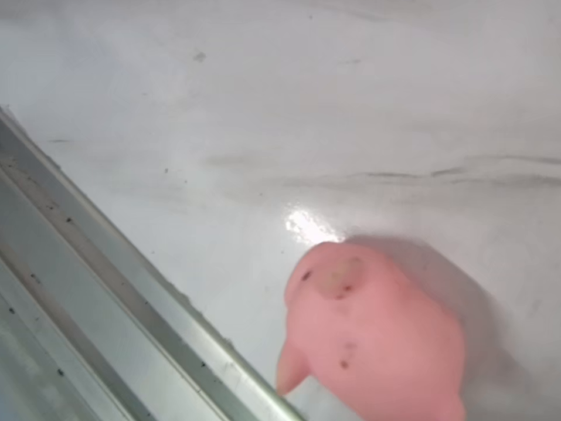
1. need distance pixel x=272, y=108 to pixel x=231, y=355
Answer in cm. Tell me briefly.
Roughly 7.3 cm in a straight line.
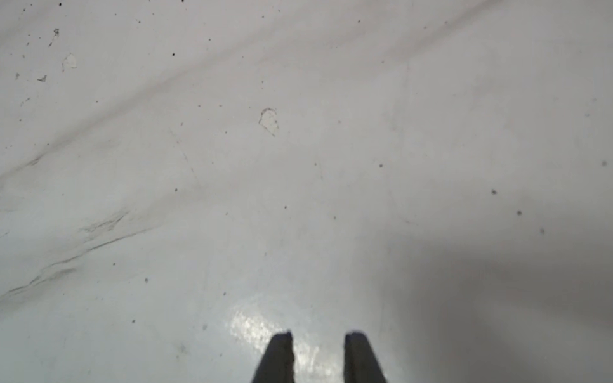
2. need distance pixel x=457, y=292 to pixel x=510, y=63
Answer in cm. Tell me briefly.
Roughly 6.1 cm in a straight line.
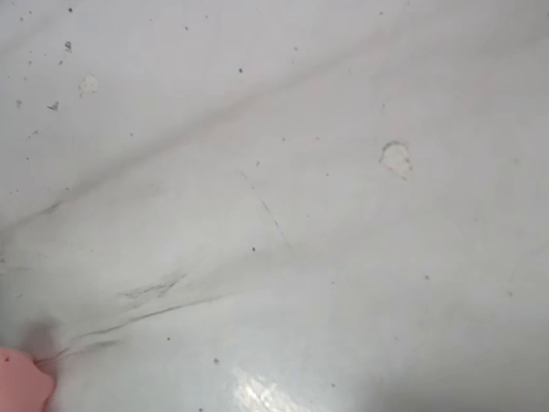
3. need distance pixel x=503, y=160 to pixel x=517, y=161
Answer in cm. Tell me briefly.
Roughly 0.3 cm in a straight line.
